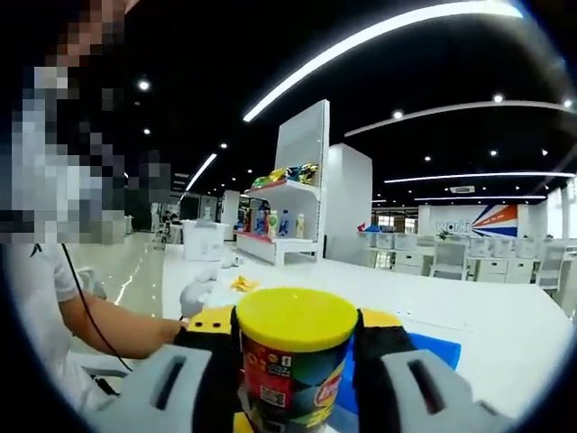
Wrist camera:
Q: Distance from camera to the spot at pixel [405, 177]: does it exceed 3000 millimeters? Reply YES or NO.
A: YES
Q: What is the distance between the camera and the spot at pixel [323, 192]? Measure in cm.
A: 135.8 centimeters
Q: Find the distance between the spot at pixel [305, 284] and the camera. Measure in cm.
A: 78.6 centimeters
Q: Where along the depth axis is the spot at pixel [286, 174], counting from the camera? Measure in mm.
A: 1258 millimeters
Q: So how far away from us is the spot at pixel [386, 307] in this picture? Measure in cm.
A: 52.7 centimeters
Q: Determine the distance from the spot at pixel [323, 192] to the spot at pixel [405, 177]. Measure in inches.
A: 173.6 inches
